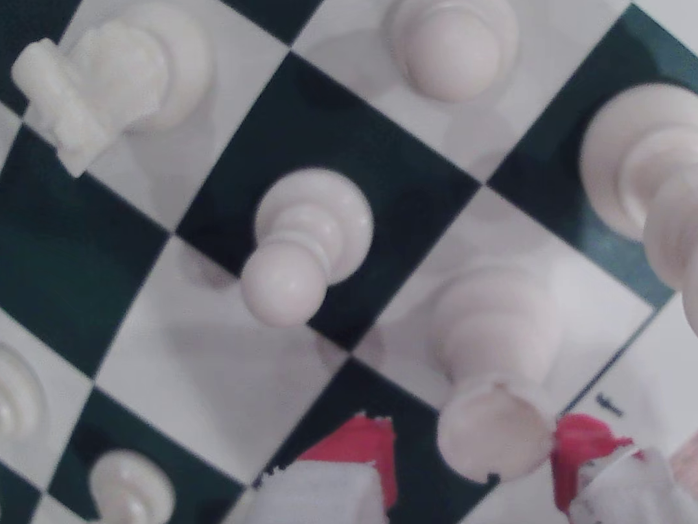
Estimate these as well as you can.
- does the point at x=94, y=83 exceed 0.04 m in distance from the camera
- yes
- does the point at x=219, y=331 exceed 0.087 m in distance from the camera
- yes
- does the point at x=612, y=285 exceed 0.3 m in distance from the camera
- no
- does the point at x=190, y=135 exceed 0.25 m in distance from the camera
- no
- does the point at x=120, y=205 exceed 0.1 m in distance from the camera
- yes
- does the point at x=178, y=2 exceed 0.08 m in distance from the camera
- yes
